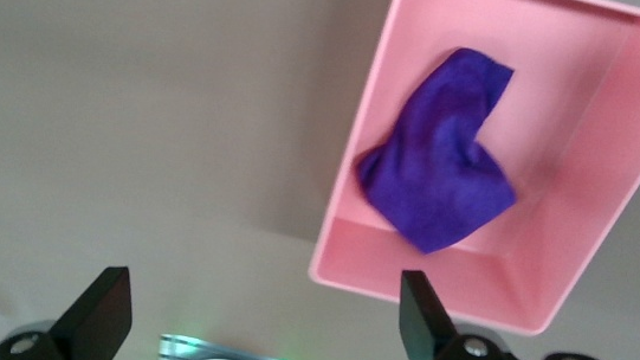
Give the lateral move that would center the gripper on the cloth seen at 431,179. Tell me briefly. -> Best guess: 149 mm to the right.
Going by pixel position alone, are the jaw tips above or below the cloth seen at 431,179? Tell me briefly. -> In the picture, the jaw tips are below the cloth seen at 431,179.
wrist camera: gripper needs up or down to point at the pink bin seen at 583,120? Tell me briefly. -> Up, in the image.
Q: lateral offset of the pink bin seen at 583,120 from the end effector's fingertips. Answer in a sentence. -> My estimate is 300 mm to the right.
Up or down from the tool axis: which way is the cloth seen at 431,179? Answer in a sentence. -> Shift down.
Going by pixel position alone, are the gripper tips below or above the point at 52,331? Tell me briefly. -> The gripper tips appear above the point at 52,331 in the picture.
